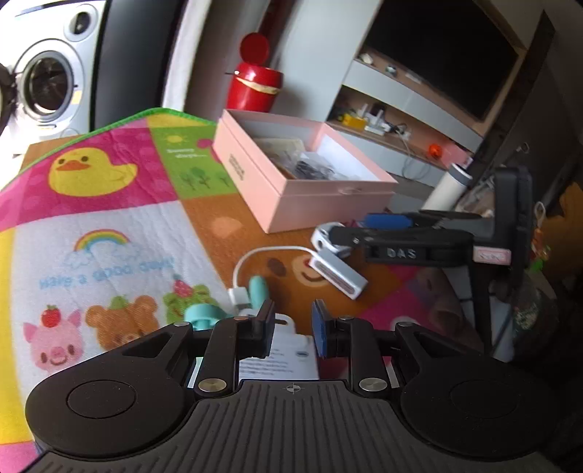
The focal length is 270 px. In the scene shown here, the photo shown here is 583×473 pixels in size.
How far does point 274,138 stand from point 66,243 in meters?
0.35

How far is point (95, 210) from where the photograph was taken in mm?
226

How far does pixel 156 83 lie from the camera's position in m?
0.97

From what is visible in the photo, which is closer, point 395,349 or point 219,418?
point 219,418

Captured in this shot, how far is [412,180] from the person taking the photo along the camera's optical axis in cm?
238.5

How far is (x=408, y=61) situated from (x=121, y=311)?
2255 mm

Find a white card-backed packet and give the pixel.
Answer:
(288,355)

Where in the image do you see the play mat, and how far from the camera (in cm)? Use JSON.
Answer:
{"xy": [109, 225], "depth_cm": 22.1}

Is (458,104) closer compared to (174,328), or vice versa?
(174,328)

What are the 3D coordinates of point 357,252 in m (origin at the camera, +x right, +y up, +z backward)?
(0.079, -0.015, -0.330)

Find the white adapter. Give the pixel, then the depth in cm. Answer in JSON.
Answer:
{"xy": [337, 271], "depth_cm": 26.5}

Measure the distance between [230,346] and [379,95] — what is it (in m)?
2.10

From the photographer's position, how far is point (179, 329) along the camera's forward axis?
86mm

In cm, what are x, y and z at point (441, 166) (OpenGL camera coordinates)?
(149.8, 74.9, -239.9)

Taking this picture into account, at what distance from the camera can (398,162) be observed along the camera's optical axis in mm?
2198

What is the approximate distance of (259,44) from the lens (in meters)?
1.17

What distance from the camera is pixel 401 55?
156.3cm

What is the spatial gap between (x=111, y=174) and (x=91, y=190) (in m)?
0.04

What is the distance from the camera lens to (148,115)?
39.2cm
